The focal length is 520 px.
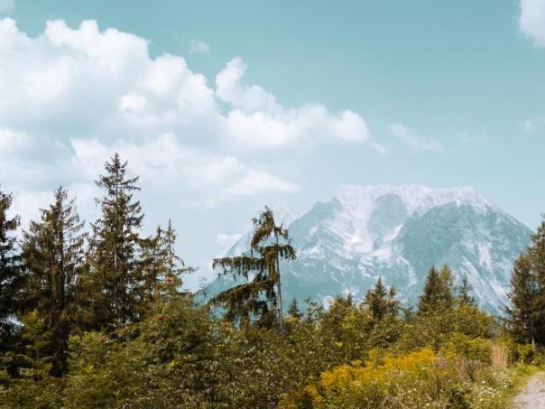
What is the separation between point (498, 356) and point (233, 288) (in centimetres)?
1219

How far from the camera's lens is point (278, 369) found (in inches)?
393

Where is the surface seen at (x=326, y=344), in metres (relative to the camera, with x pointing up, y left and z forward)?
(-3.40, -1.27, 12.36)

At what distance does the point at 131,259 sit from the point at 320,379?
58.1ft

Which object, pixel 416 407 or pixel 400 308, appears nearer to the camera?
pixel 416 407

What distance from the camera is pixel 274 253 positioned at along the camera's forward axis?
22199 millimetres

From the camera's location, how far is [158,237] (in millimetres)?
21655

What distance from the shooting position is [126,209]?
91.4 ft

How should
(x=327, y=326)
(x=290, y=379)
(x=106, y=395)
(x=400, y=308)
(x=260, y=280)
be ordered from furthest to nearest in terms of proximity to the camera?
(x=400, y=308) > (x=260, y=280) > (x=327, y=326) > (x=290, y=379) > (x=106, y=395)

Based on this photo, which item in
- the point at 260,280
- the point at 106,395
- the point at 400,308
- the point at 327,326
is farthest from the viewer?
the point at 400,308

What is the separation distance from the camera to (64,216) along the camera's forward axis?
92.8ft

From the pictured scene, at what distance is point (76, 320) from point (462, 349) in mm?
17103

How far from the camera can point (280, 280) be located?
74.9 feet

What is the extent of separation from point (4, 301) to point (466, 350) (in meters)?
20.2

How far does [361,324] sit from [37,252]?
18135mm

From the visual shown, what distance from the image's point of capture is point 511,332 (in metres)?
50.4

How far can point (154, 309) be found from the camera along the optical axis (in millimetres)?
9937

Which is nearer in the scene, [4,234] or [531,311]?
[4,234]

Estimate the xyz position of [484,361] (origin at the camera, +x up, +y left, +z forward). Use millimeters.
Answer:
(-6561, -8710, 21412)

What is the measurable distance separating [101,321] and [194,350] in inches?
637

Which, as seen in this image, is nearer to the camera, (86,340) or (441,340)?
(86,340)

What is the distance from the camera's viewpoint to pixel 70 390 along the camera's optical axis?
839 cm

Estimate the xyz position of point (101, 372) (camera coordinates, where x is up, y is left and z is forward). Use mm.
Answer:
(-2893, 2945, 8613)
